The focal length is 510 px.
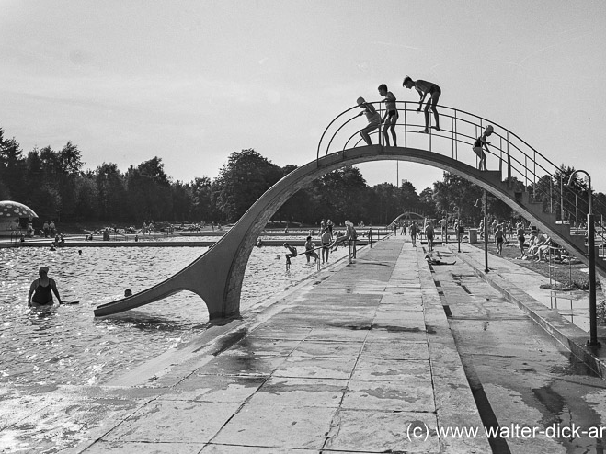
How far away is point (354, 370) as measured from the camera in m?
6.91

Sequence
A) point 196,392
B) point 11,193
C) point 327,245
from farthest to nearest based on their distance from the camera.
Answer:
point 11,193, point 327,245, point 196,392

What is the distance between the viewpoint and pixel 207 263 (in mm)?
12587

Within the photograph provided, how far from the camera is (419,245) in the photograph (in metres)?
40.3

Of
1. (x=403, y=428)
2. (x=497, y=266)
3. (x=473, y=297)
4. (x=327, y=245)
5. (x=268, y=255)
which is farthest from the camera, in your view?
(x=268, y=255)

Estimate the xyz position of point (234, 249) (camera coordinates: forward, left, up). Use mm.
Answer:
(12535, 1667, -547)

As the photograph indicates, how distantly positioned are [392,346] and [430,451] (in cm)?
392

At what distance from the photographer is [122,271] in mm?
26457

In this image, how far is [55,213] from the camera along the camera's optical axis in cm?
7973

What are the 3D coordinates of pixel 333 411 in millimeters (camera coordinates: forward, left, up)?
(5387, -319, -1932)

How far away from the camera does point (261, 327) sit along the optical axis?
1016 cm

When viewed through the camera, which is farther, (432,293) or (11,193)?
(11,193)

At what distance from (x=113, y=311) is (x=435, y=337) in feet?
29.0

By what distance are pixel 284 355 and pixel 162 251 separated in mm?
35398

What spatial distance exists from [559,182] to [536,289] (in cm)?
479

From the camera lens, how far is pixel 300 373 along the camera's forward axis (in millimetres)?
6848

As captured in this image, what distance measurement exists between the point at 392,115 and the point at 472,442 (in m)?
8.96

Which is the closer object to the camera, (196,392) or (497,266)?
(196,392)

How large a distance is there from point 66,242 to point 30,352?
139ft

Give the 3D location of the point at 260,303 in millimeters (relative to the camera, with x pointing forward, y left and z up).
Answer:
(13863, 1131, -2062)

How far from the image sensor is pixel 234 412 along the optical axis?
544 centimetres

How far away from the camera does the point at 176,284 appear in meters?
12.8

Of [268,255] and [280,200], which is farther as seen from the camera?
[268,255]
